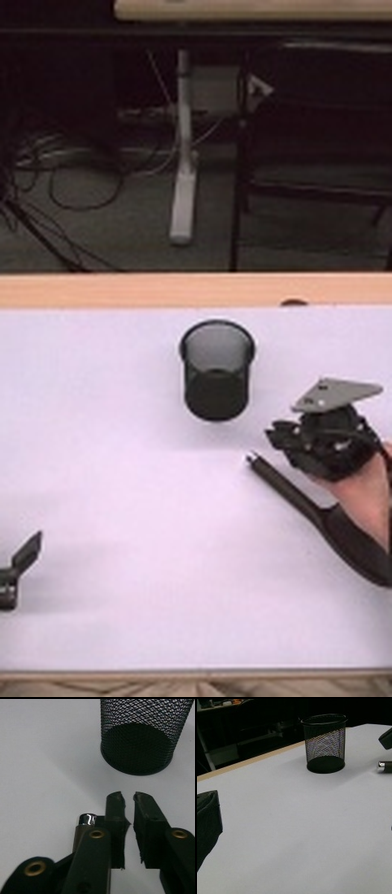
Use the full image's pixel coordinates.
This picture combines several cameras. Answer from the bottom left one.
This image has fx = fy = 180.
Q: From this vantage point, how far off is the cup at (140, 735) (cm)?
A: 14.3
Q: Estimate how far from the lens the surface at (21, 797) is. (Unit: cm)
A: 17.1
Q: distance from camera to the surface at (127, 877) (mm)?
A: 128
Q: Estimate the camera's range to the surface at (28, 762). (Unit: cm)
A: 19.6
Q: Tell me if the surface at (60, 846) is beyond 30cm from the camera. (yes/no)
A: No.
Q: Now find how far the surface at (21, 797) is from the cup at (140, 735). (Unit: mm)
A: 121
